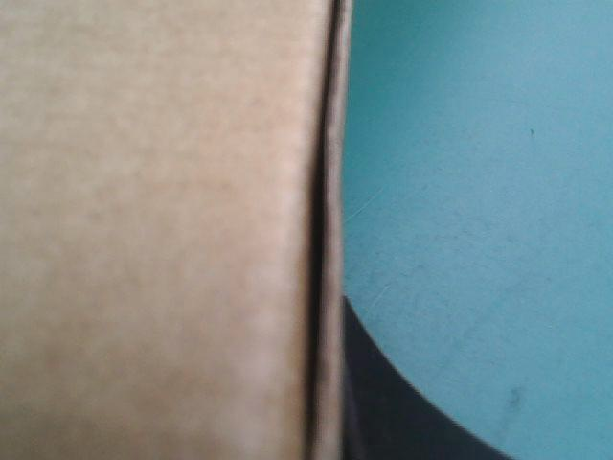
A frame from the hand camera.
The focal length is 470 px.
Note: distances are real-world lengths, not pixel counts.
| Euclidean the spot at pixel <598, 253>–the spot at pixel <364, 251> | 110 millimetres |
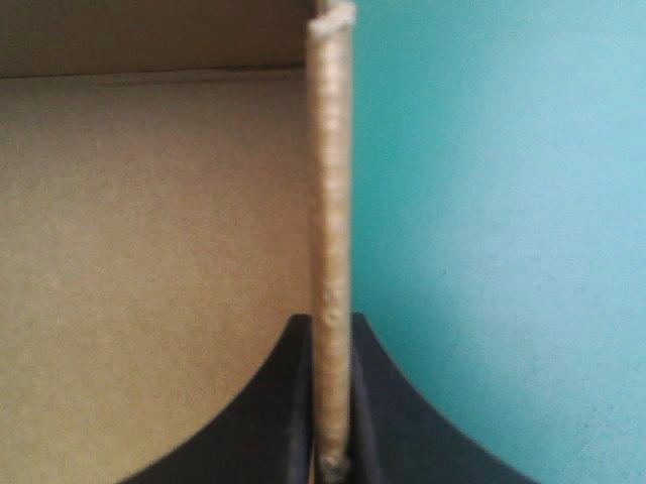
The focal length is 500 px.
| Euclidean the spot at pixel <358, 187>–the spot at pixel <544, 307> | 144 millimetres |
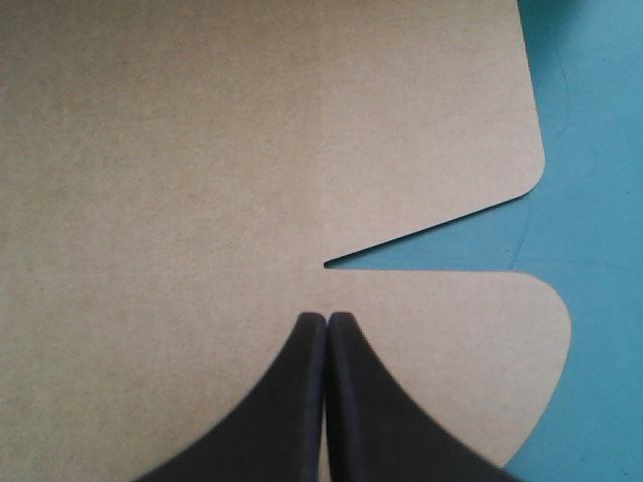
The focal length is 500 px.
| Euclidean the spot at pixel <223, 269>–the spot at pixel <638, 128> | 193 millimetres |
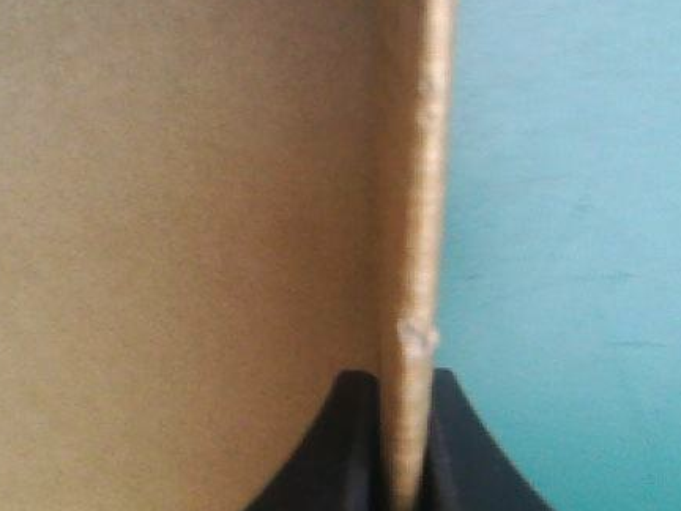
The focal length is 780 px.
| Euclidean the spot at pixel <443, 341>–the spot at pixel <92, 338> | 98 millimetres |
